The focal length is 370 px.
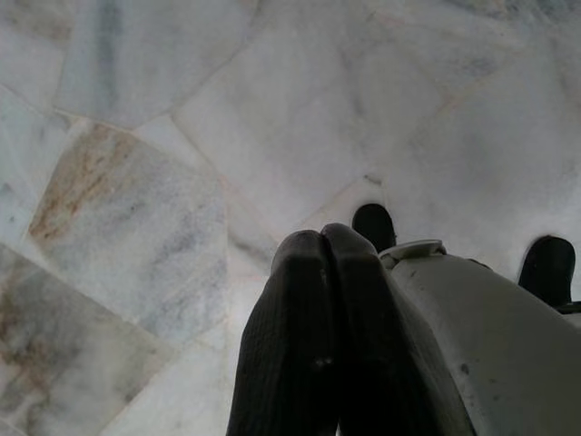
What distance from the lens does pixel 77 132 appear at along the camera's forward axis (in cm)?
70.6

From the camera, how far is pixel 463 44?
0.612m

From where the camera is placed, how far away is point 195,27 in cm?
66.5

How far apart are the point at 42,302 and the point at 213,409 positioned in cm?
40.2

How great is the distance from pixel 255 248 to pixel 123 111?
361 mm

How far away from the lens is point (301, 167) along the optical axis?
65.2 cm

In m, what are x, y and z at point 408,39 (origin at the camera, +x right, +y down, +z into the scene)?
(0.194, -0.304, 0.622)

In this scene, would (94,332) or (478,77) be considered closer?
(478,77)

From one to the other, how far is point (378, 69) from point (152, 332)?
2.077 feet

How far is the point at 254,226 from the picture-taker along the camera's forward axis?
66.7cm

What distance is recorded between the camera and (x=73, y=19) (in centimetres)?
69.8

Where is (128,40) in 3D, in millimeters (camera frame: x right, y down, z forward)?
(-310, -333, 684)

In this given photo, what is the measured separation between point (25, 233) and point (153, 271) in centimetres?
28.1

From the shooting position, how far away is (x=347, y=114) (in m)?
0.638

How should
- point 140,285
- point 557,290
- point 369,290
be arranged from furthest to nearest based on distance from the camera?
point 140,285 > point 557,290 > point 369,290

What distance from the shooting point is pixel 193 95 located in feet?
2.201

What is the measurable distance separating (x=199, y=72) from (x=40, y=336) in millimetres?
608

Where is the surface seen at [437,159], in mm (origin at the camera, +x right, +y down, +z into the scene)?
(242, -100, 622)

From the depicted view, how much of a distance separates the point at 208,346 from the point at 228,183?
30.7cm

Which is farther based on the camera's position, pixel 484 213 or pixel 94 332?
pixel 94 332

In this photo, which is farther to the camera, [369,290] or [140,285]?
[140,285]

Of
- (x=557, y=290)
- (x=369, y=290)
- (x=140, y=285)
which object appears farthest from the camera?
(x=140, y=285)

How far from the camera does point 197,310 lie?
68.8 cm
